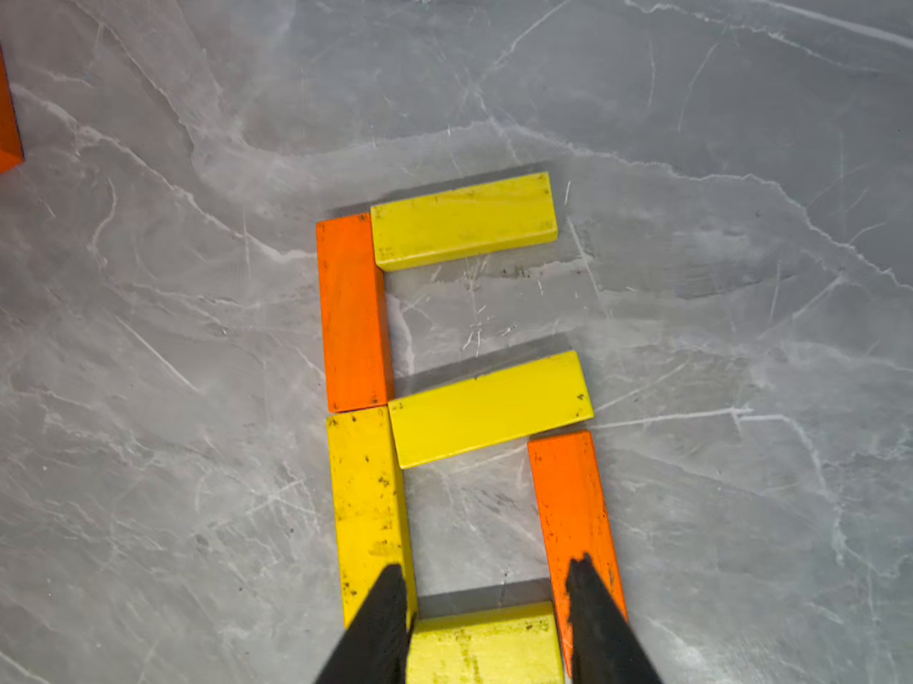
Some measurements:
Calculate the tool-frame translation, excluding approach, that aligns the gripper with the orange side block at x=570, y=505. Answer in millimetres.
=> 34 mm right; 72 mm down
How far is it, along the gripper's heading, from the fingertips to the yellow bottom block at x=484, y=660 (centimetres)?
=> 5.7 cm
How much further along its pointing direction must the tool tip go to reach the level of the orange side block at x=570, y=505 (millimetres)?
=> 88 mm
